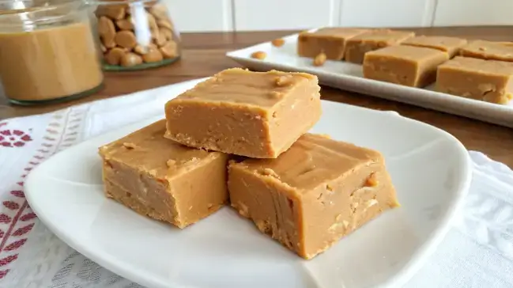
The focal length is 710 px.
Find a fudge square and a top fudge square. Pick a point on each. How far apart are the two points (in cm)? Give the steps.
Fudge square: at (311, 192), depth ~ 18.3 cm
Top fudge square: at (245, 112), depth ~ 20.0 cm
Gap in the image plane ~ 2.8 cm
Depth gap = 20.0 - 18.3 = 1.7 cm
Total distance = sqrt(gap in the image plane**2 + depth gap**2) = sqrt(2.8**2 + 1.7**2) = 3.3 cm
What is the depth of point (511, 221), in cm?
20.0
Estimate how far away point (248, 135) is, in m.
0.20
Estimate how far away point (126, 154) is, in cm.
20.8
